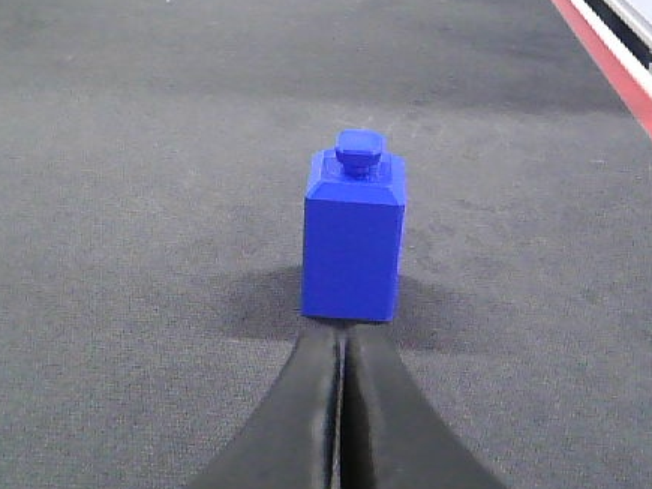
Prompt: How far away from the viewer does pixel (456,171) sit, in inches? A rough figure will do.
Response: about 20 in

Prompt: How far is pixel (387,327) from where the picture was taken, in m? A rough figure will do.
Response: about 0.37 m

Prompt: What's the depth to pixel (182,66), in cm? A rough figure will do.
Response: about 67 cm

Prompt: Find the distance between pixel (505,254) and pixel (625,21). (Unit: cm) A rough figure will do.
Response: about 49 cm

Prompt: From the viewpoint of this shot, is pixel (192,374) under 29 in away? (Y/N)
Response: Y

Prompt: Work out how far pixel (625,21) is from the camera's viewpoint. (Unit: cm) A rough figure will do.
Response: about 79 cm

